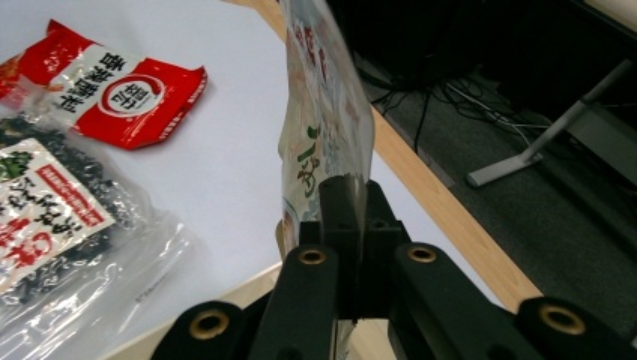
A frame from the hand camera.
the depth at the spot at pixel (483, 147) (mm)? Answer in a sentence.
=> In camera coordinates, the spot at pixel (483, 147) has a depth of 1623 millimetres.
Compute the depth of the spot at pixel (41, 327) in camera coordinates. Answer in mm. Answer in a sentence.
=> The spot at pixel (41, 327) sits 245 millimetres from the camera.
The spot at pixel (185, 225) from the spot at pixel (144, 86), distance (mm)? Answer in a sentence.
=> The spot at pixel (144, 86) lies at a distance from the spot at pixel (185, 225) of about 210 millimetres.
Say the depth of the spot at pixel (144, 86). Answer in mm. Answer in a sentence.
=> The scene depth at the spot at pixel (144, 86) is 415 millimetres.
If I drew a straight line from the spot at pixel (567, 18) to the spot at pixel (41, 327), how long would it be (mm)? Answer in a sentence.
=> The distance separating the spot at pixel (567, 18) and the spot at pixel (41, 327) is roughly 2086 millimetres.
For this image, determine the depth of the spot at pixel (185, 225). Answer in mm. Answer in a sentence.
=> The photo places the spot at pixel (185, 225) at a depth of 321 millimetres.
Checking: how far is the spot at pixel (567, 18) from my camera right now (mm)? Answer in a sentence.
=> From where the picture was taken, the spot at pixel (567, 18) is about 1534 millimetres away.
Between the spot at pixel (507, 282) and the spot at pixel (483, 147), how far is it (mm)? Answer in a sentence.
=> The spot at pixel (483, 147) and the spot at pixel (507, 282) sit about 1404 millimetres from each other.
